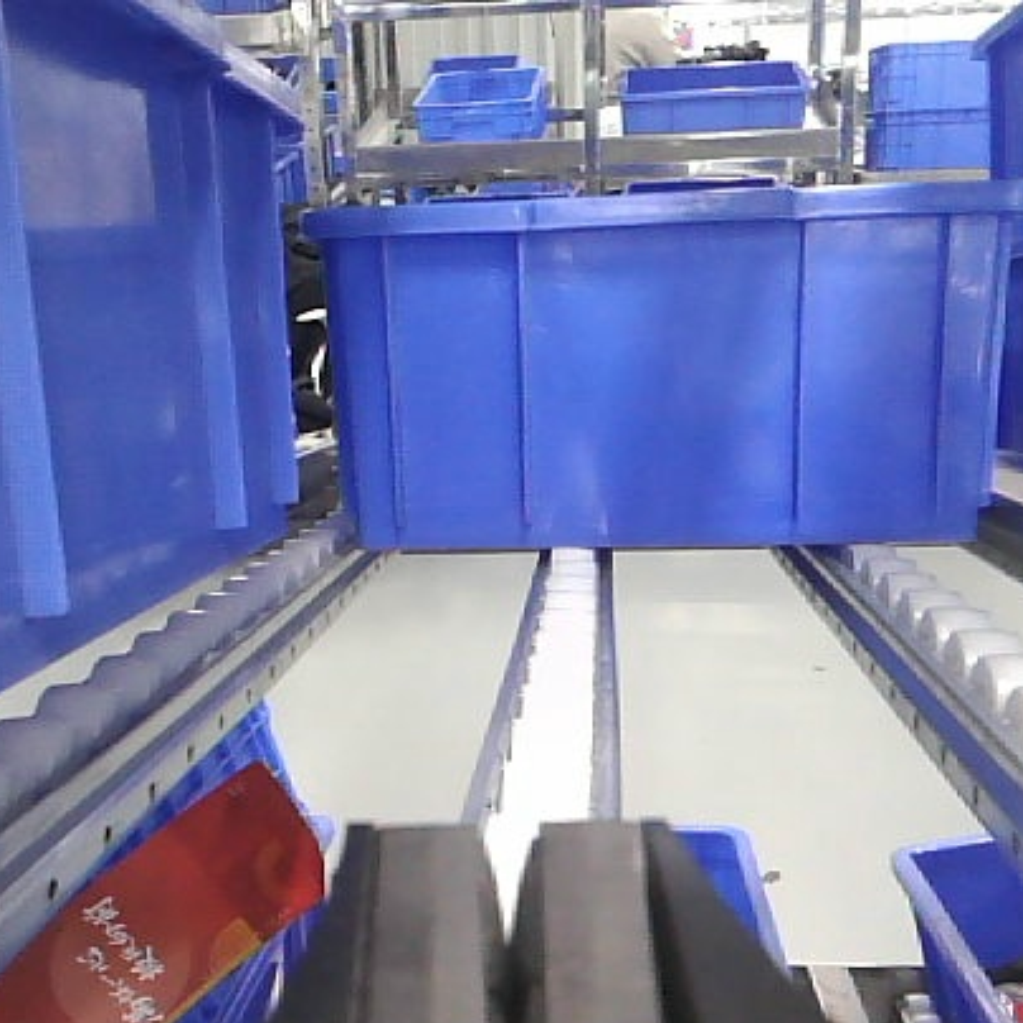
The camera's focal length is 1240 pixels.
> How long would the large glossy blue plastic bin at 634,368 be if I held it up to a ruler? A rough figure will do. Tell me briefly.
Probably 33 cm.
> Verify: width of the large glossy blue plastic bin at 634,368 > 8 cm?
yep
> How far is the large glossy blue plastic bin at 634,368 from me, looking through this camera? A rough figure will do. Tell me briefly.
62 cm from the camera.
